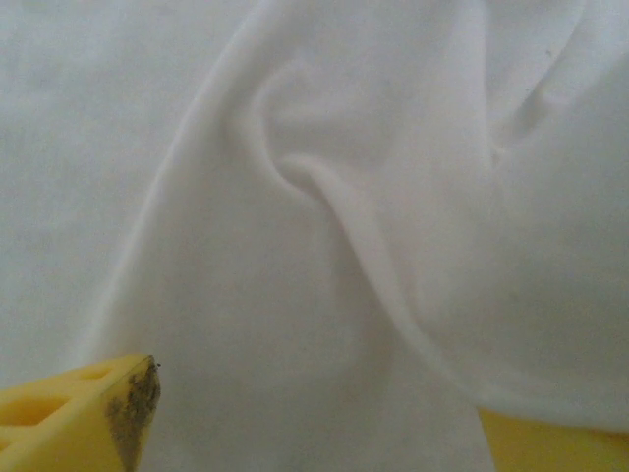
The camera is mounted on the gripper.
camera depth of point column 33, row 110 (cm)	11
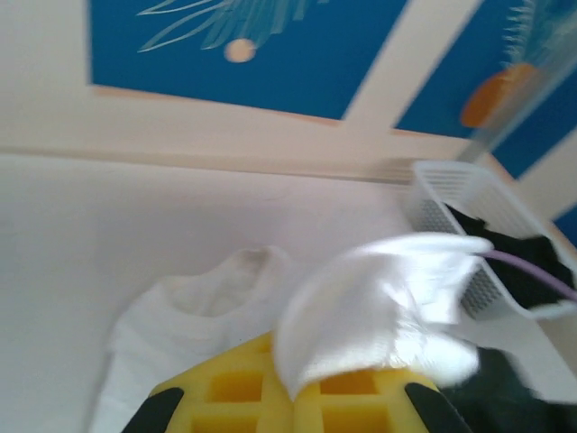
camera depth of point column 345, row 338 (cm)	7
